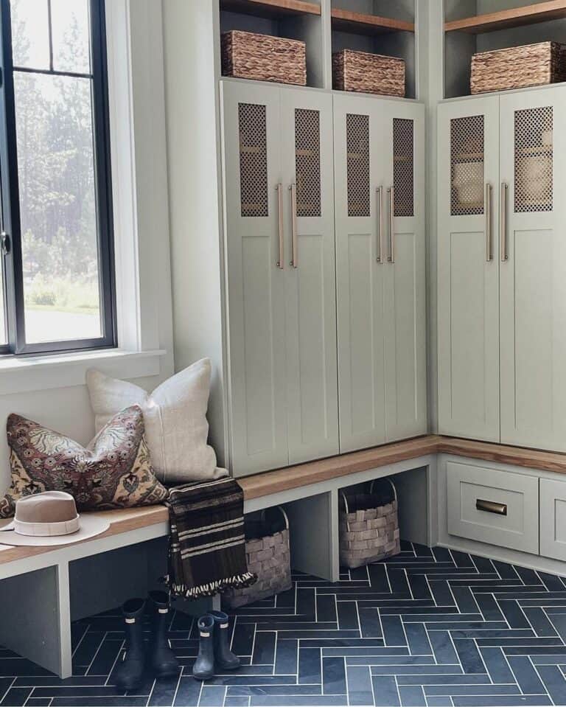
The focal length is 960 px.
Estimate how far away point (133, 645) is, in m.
3.477
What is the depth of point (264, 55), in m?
4.105
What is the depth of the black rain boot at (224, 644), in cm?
352.9
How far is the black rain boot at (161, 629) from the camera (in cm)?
353.3
